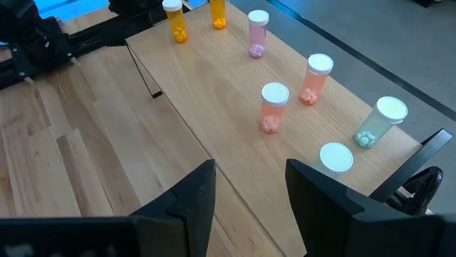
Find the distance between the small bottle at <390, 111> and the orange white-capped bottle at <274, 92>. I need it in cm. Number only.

10.5

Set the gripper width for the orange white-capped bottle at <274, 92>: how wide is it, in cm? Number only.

2.2

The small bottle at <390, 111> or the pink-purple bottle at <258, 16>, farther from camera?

pink-purple bottle

